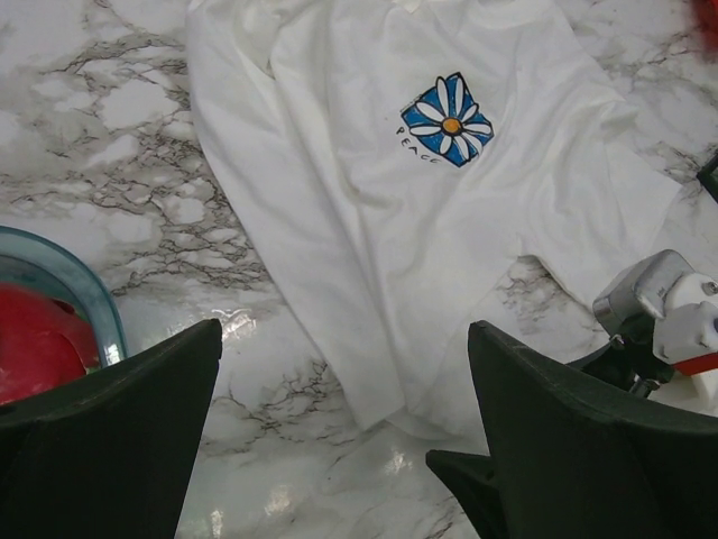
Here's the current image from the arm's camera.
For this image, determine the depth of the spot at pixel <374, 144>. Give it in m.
It's 0.367 m away.
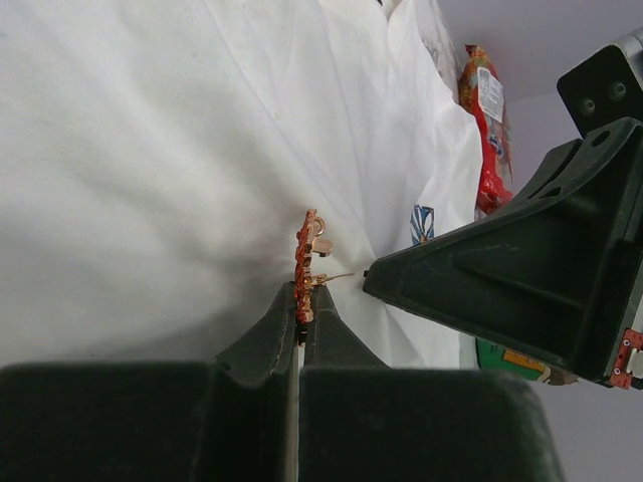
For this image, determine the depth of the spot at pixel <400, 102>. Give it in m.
It's 0.307 m away.
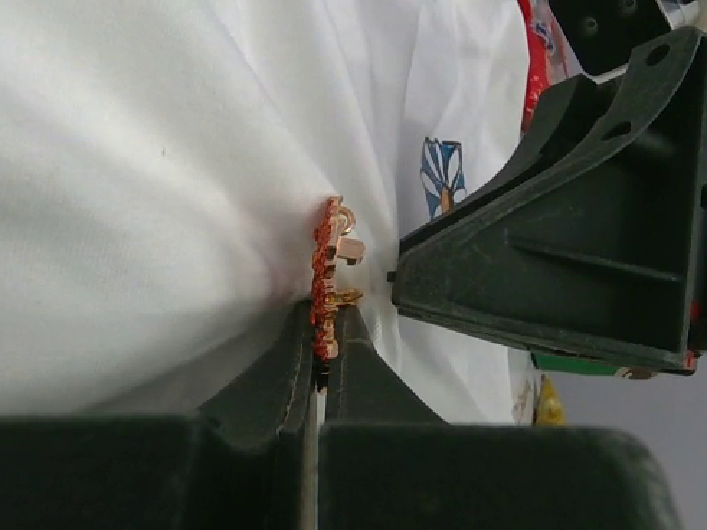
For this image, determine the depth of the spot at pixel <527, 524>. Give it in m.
It's 0.031 m away.
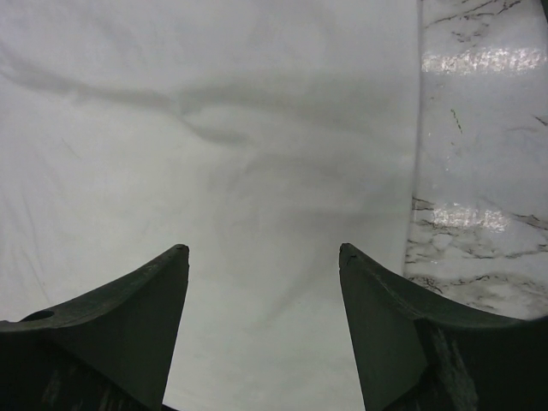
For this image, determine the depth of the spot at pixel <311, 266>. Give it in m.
It's 0.226 m away.
